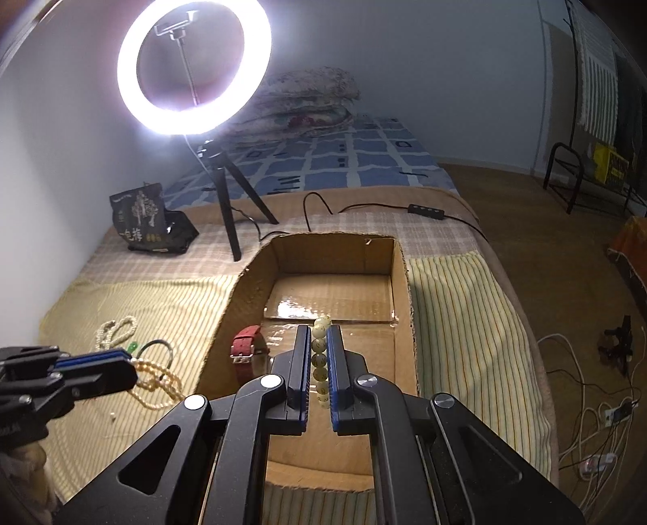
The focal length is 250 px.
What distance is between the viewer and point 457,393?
195 millimetres

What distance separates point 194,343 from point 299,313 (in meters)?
0.14

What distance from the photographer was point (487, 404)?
0.18 m

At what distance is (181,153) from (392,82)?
1.24 metres

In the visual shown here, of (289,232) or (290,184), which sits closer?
(289,232)

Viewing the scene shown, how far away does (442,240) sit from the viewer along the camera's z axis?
1.199 ft

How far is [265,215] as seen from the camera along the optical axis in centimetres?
46.4

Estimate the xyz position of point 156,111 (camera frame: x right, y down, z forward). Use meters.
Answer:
(-0.257, -0.250, 0.272)

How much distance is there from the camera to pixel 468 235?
0.36 meters

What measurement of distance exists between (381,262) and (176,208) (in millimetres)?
643

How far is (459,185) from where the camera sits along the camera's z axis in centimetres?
120.7

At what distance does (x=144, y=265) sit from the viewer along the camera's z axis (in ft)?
1.42

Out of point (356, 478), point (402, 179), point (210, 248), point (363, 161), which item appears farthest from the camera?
point (363, 161)

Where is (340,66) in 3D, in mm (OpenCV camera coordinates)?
(129, -1191, 1100)

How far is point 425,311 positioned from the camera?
0.27 m

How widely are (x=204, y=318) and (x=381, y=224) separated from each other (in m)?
0.32

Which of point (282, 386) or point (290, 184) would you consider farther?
point (290, 184)

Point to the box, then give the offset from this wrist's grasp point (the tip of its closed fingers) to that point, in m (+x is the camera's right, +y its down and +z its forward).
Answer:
(400,282), offset (0.086, -0.021, 0.128)
